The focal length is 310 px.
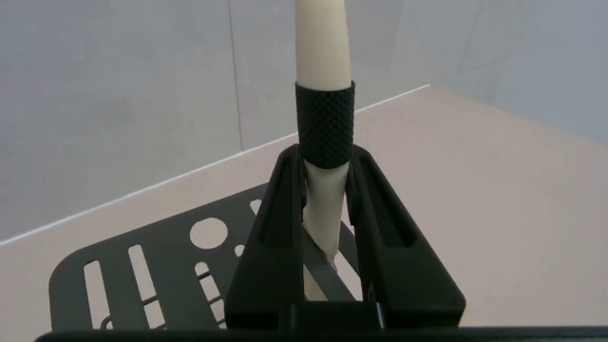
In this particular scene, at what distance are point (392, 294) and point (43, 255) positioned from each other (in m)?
0.429

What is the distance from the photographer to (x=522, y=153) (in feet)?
1.779

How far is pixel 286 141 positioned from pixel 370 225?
1.479 feet

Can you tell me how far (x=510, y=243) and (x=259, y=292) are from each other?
458 mm

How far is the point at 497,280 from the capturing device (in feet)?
1.212

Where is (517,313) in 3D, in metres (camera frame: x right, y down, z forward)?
(0.241, 0.153, 0.338)

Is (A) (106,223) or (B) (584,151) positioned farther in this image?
(B) (584,151)

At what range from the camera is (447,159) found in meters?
0.523

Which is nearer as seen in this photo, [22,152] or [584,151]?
[22,152]

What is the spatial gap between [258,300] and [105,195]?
411 millimetres

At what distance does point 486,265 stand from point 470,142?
0.255 metres

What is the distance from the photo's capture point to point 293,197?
0.294 ft

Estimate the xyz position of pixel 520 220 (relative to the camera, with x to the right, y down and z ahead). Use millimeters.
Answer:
(314, 64, 437)

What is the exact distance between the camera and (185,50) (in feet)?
1.174

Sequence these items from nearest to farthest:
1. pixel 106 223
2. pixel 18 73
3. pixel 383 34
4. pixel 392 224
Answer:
pixel 392 224 < pixel 18 73 < pixel 106 223 < pixel 383 34

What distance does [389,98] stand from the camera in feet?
2.156

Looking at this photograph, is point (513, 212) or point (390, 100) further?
point (390, 100)

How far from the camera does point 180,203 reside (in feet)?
1.352

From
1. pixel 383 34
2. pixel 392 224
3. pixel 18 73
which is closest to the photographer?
pixel 392 224

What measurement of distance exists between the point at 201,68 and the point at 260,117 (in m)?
0.120

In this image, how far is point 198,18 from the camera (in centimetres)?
34.7

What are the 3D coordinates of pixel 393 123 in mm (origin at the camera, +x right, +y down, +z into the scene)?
(180, -104, 599)

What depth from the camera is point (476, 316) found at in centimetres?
33.4
